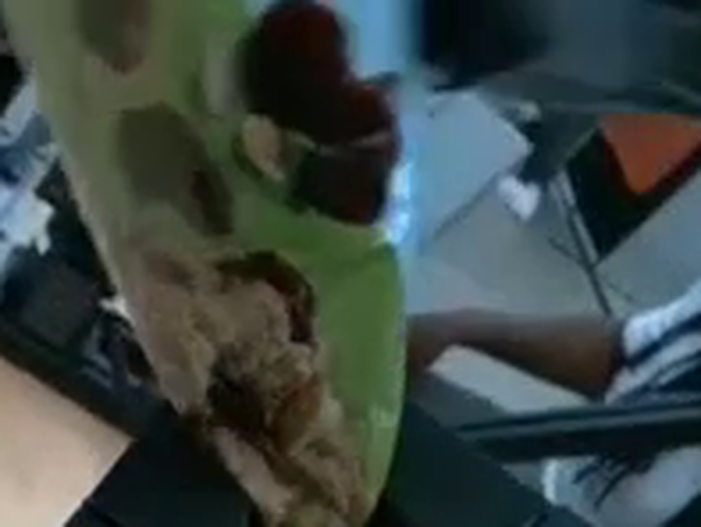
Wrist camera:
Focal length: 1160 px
Query: Range to the spot at pixel (x=378, y=368) (cm)? No need to be exact. Digits only.
Result: 8
Query: Range to the spot at pixel (x=275, y=126) (cm)? No need to be exact. Digits only.
Result: 7
Query: Range to the spot at pixel (x=12, y=429) (cm)? No need to be exact. Digits only.
Result: 56
Query: Range to the spot at pixel (x=94, y=172) (cm)? No need to be exact. Digits only.
Result: 7
Query: Range to the spot at pixel (x=314, y=379) (cm)? No need to be exact. Digits only.
Result: 8
Query: Range to the spot at pixel (x=503, y=454) (cm)? No need to be exact. Digits only.
Result: 63
Query: Could you estimate how far the spot at pixel (x=250, y=215) is from the camera (cm)? No need to be exact. Digits only.
Result: 7
